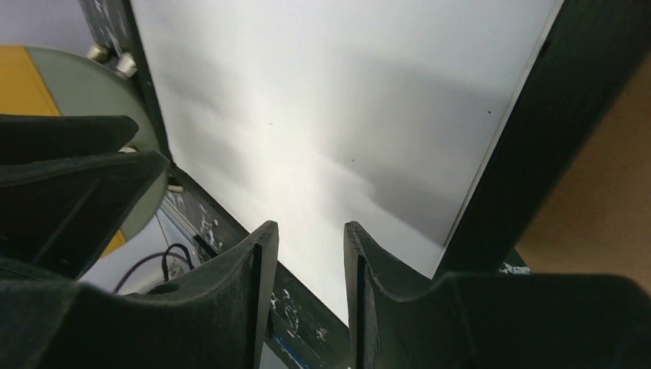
* **pixel (179,124)-pixel (496,61) closer to camera:** pixel (496,61)
* **pixel (523,94) camera range (cm):** 9.4
* **dist pixel (523,94) to pixel (229,265) (cm):** 9.5
* **nearer to lens (pixel (94,240) / pixel (229,265)):** pixel (229,265)
